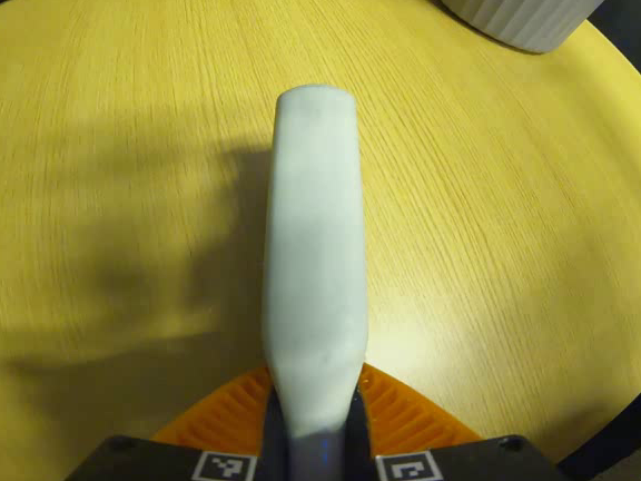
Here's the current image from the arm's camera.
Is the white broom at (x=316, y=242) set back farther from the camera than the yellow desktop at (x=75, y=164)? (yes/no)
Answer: No.
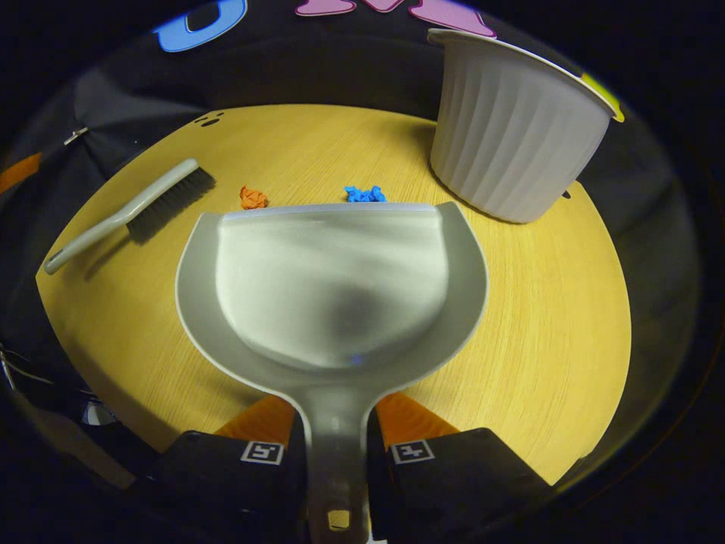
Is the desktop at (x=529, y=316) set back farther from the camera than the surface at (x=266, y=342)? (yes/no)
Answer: Yes.
